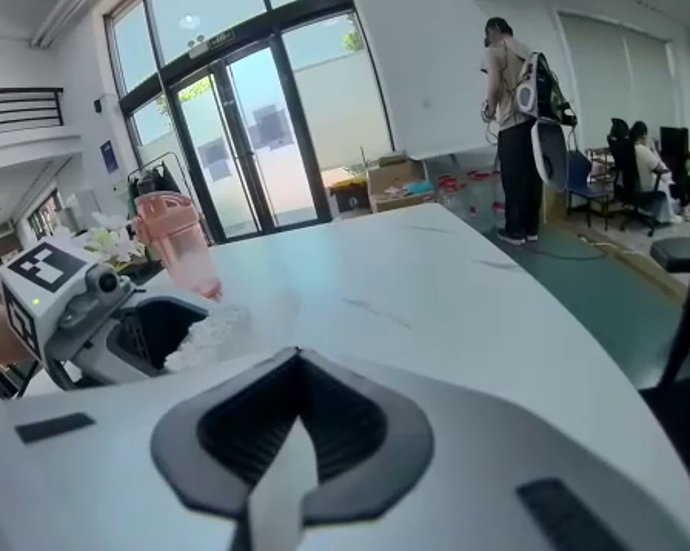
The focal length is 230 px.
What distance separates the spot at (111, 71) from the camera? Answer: Its depth is about 146.6 centimeters.
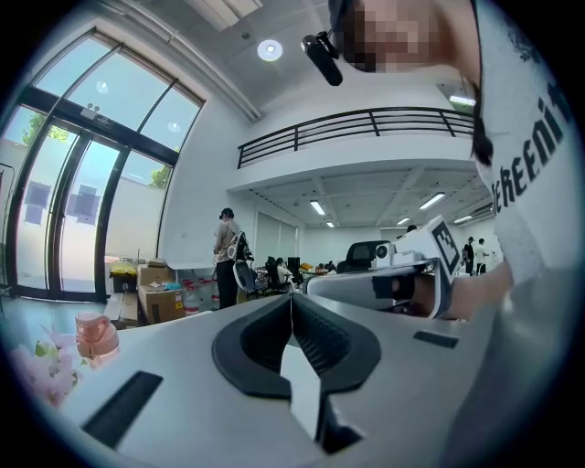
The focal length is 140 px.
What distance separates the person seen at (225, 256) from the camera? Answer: Its depth is about 178.5 centimeters.
